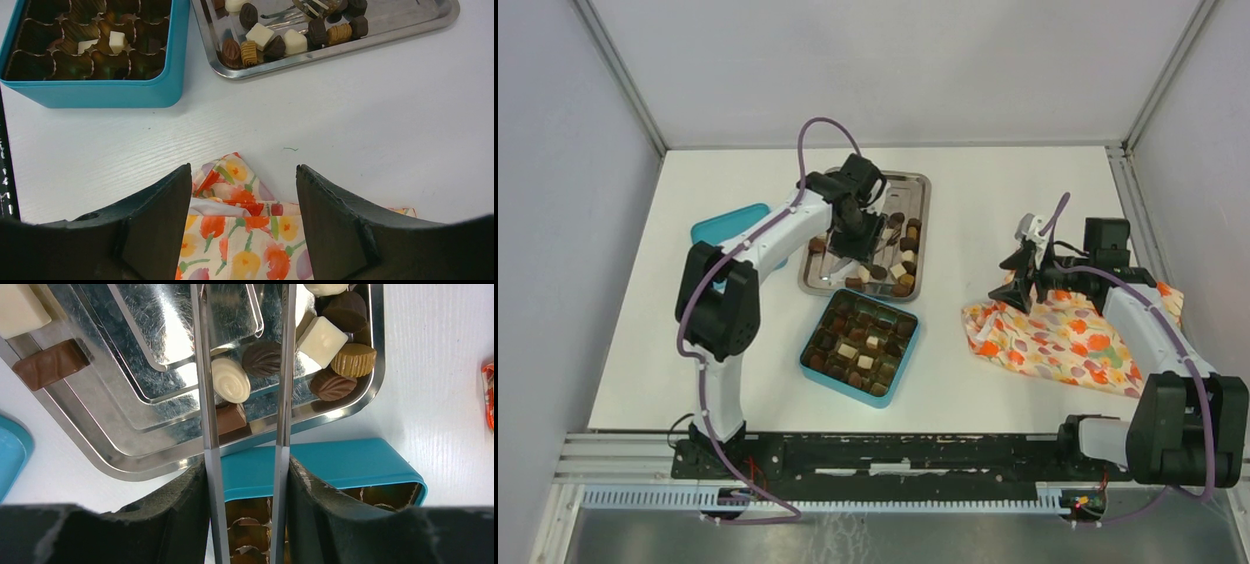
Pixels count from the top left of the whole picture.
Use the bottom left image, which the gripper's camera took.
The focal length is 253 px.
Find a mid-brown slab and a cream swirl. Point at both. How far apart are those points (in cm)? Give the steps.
Mid-brown slab: pixel (230, 416), depth ~ 20.0 cm
Cream swirl: pixel (230, 380), depth ~ 18.9 cm
Offset in the image plane ~ 2.7 cm
Depth offset = 20.0 - 18.9 = 1.1 cm
Total distance = sqrt(offset in the image plane**2 + depth offset**2) = sqrt(2.7**2 + 1.1**2) = 2.9 cm
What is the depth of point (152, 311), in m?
0.172
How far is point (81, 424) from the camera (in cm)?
20.1
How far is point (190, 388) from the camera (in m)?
0.203
